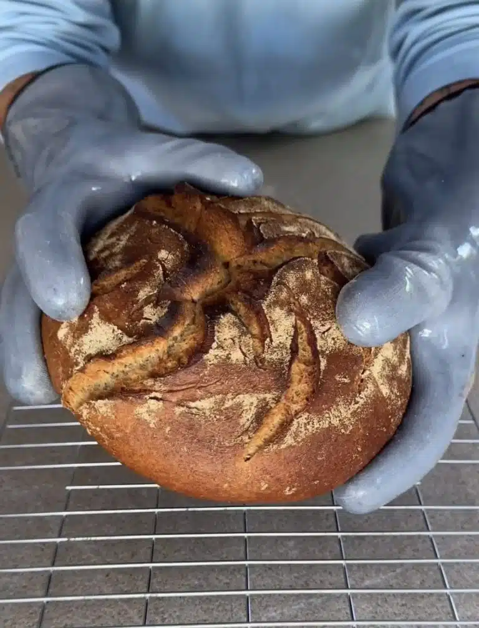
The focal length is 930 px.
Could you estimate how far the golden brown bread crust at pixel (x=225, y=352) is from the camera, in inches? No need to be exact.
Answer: 21in
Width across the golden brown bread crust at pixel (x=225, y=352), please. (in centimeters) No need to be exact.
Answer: 20cm
